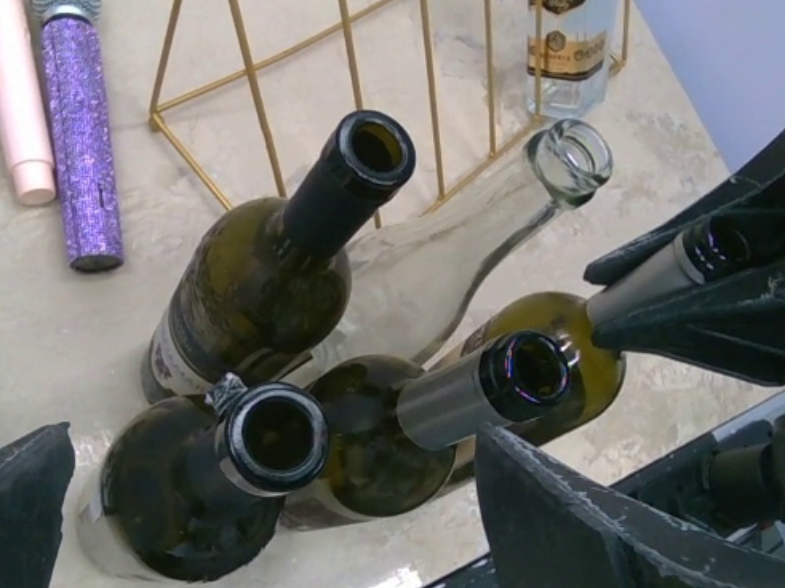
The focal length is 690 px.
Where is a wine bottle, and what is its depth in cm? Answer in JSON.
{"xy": [400, 411], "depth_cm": 27.0}
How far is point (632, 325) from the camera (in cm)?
29.6
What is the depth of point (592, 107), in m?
0.686
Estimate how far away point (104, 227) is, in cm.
45.5
